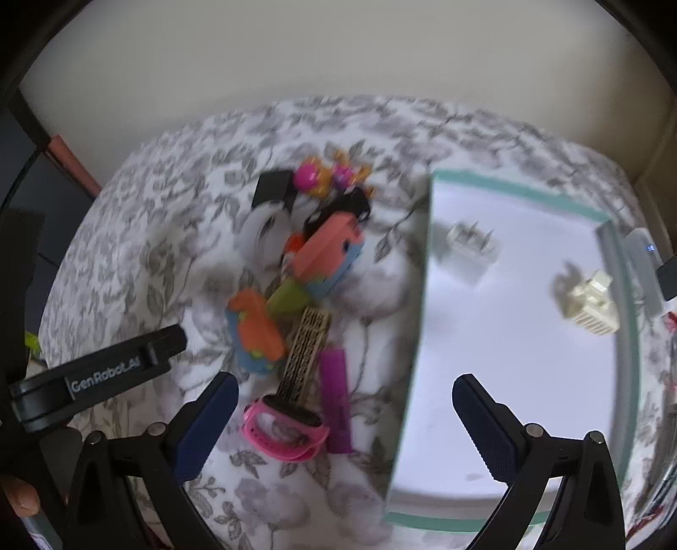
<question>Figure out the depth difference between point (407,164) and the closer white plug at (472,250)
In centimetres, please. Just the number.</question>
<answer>9.9</answer>
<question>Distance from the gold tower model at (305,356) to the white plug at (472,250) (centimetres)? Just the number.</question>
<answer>14.5</answer>
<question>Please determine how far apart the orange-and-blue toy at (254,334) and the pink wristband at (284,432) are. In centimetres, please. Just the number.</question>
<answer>8.2</answer>
